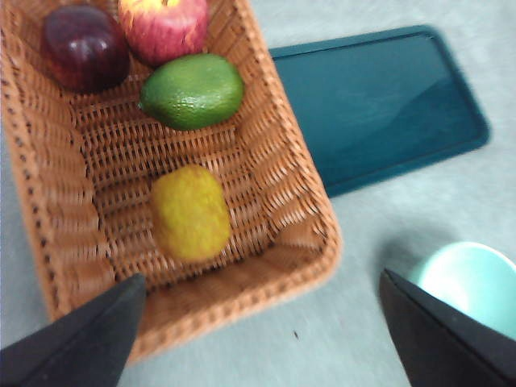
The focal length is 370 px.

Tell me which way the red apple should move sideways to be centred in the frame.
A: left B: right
B
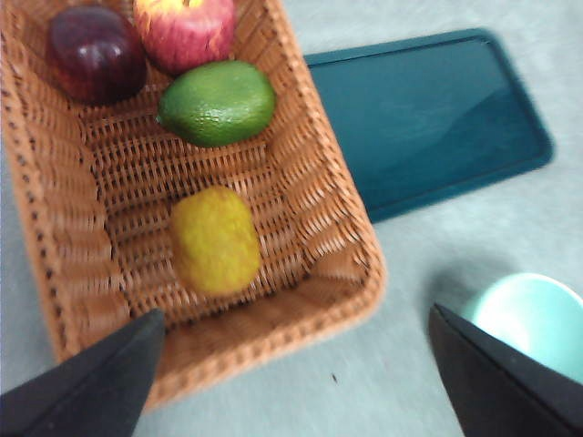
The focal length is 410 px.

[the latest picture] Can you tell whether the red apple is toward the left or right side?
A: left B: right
A
